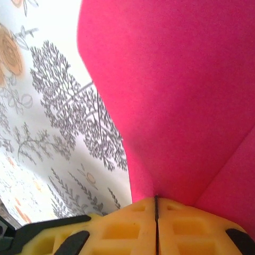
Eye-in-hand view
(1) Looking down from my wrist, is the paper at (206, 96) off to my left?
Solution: no
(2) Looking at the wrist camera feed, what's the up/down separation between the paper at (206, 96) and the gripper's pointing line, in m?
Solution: up by 0.054
